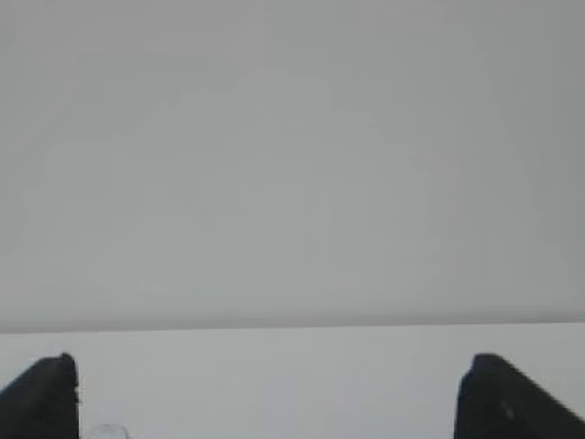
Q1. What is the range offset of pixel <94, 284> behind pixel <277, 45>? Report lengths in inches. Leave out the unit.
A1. 5.8

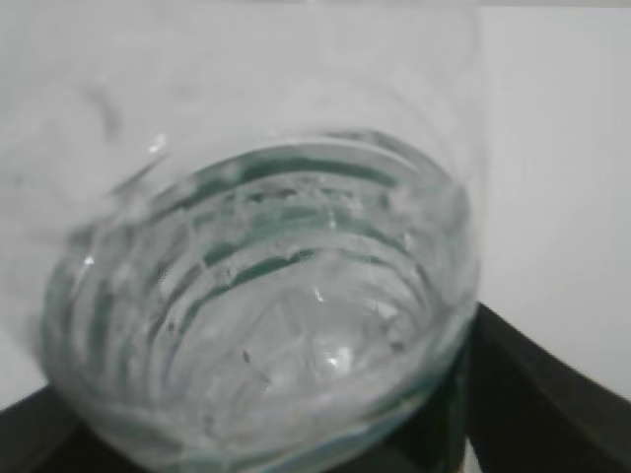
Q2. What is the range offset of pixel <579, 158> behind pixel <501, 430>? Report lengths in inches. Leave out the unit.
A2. 4.8

